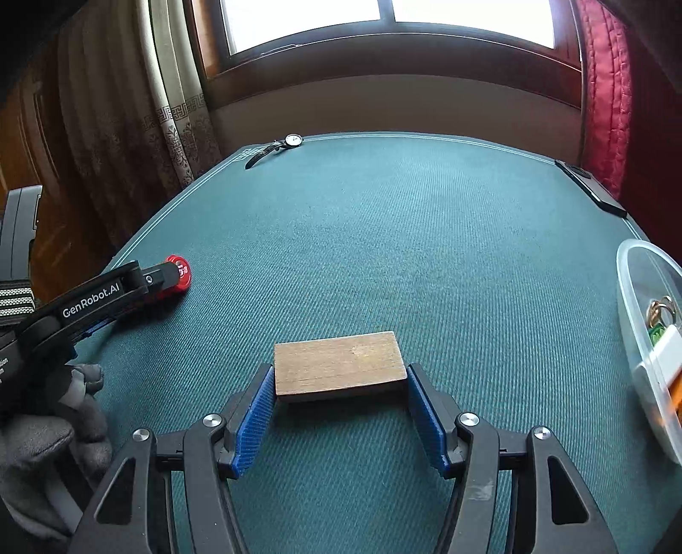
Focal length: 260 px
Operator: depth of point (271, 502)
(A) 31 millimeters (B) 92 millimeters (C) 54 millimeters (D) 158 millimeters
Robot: B
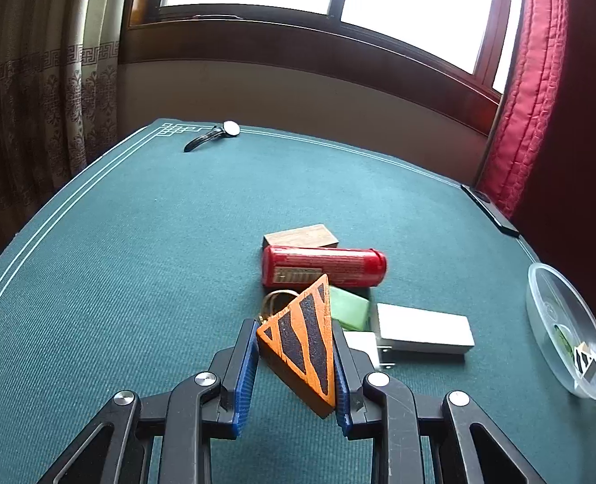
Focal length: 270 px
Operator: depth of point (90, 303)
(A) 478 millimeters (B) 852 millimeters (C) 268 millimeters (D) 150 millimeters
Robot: D
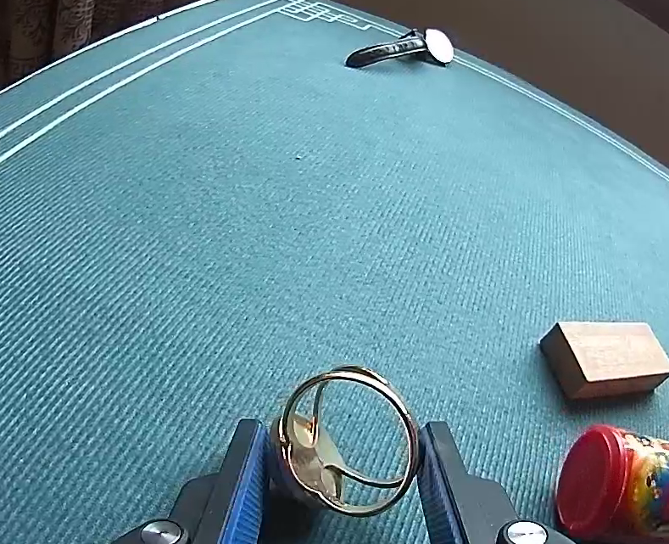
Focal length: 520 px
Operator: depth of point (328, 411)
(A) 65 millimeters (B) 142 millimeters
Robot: B
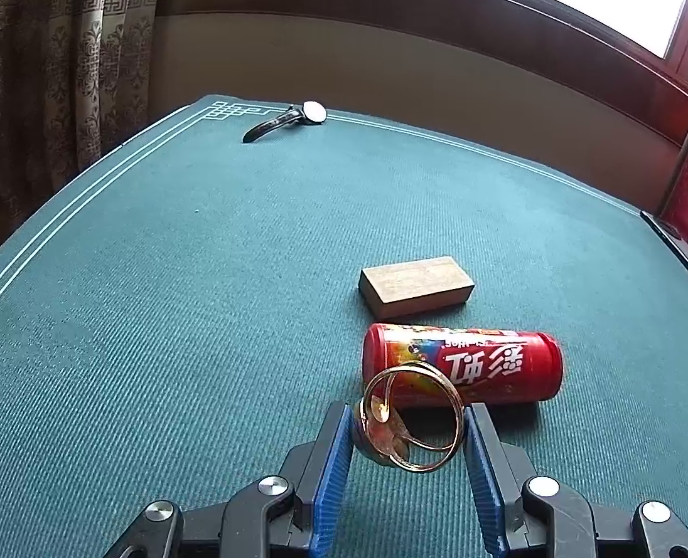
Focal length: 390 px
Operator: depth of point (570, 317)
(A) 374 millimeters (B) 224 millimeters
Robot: B
